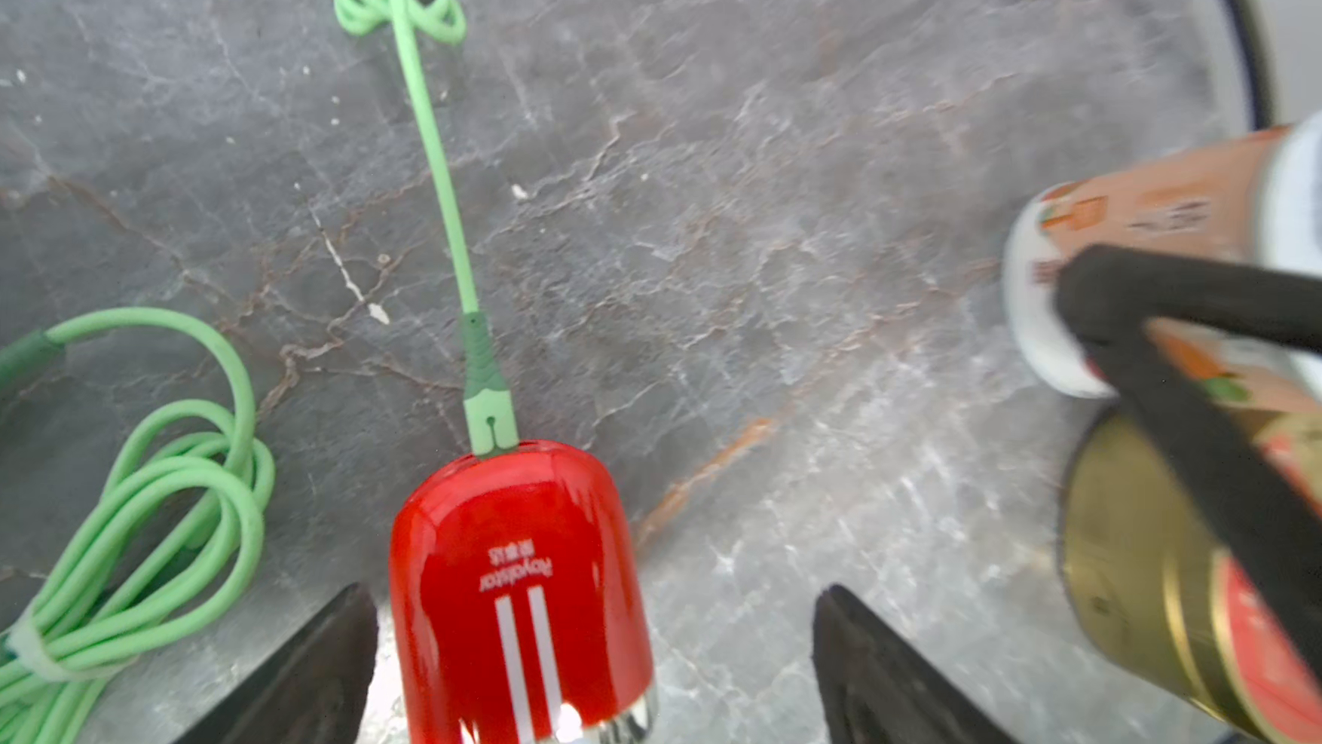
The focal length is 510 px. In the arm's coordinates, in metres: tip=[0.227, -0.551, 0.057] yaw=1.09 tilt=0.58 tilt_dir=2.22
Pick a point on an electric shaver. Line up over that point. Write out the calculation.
Electric shaver: pixel (516, 601)
Where the gripper would land: (578, 568)
Offset right in the picture ~ -0.014 m
Offset up in the picture ~ -0.004 m
Picture right, in the arm's axes = (cos(yaw), sin(yaw)) = (cos(1.09), sin(1.09)) = (0.462, 0.887)
Picture up, in the arm's axes = (-sin(yaw), cos(yaw)) = (-0.887, 0.462)
Move = offset right * picture right + offset up * picture up = -0.014 * (0.462, 0.887) + (-0.004) * (-0.887, 0.462) = (-0.003, -0.014) m
Target = tip + move = (0.227, -0.551) + (-0.003, -0.014) = (0.224, -0.565) m
Distance to move = sqrt((-0.003)**2 + (-0.014)**2) = 0.014 m
Lined up before moving (within 0.02 m)? 0.014 < 0.02, so yes
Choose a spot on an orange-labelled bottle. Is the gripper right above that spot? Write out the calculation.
Orange-labelled bottle: pixel (1146, 225)
Where the gripper would land: (578, 568)
Offset right in the picture ~ 0.163 m
Offset up in the picture ~ 0.076 m
Picture right, in the arm's axes = (cos(yaw), sin(yaw)) = (cos(1.09), sin(1.09)) = (0.462, 0.887)
Picture up, in the arm's axes = (-sin(yaw), cos(yaw)) = (-0.887, 0.462)
Move = offset right * picture right + offset up * picture up = 0.163 * (0.462, 0.887) + 0.076 * (-0.887, 0.462) = (0.008, 0.180) m
Target = tip + move = (0.227, -0.551) + (0.008, 0.180) = (0.235, -0.371) m
Distance to move = sqrt(0.008**2 + 0.180**2) = 0.180 m
Lined up (within 0.02 m)? 0.180 >= 0.02, so no
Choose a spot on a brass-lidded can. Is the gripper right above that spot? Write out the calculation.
Brass-lidded can: pixel (1146, 562)
Where the gripper would land: (578, 568)
Offset right in the picture ~ 0.183 m
Offset up in the picture ~ -0.020 m
Picture right, in the arm's axes = (cos(yaw), sin(yaw)) = (cos(1.09), sin(1.09)) = (0.462, 0.887)
Picture up, in the arm's axes = (-sin(yaw), cos(yaw)) = (-0.887, 0.462)
Move = offset right * picture right + offset up * picture up = 0.183 * (0.462, 0.887) + (-0.020) * (-0.887, 0.462) = (0.102, 0.153) m
Target = tip + move = (0.227, -0.551) + (0.102, 0.153) = (0.329, -0.398) m
Distance to move = sqrt(0.102**2 + 0.153**2) = 0.184 m
Lined up (within 0.02 m)? 0.184 >= 0.02, so no
